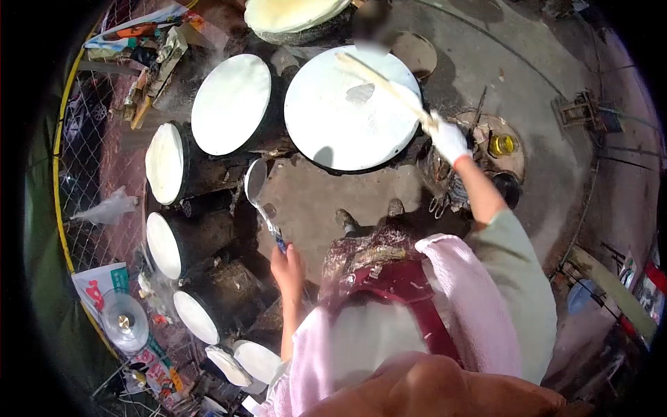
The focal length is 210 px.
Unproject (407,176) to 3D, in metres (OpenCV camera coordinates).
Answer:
(0.361, -0.284, 1.289)

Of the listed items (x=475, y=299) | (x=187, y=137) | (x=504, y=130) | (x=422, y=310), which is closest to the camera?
(x=475, y=299)

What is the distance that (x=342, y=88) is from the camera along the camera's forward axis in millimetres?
510

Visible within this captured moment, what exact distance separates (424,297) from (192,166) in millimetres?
948

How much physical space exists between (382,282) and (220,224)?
1.13m

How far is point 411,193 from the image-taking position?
131.2cm

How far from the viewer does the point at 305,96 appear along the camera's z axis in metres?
0.53

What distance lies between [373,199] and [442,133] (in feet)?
2.95

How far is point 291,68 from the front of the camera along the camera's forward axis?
32.26 inches

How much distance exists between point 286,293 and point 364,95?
0.53 m

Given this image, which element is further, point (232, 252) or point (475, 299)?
point (232, 252)

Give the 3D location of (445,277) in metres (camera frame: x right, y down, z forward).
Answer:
(0.117, 0.068, 0.238)

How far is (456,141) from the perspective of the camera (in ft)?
1.46

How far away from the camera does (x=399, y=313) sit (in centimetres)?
25.6

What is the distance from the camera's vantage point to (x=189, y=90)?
0.68m

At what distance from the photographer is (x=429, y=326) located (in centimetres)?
20.7

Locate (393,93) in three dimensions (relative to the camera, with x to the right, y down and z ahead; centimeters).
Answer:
(11.9, -34.7, 49.3)

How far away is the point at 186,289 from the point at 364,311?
4.128 ft

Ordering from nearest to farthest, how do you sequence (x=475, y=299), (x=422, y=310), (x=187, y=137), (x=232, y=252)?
(x=475, y=299)
(x=422, y=310)
(x=187, y=137)
(x=232, y=252)

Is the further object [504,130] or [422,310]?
[504,130]

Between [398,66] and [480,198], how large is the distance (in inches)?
16.67

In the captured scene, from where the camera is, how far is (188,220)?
0.90m
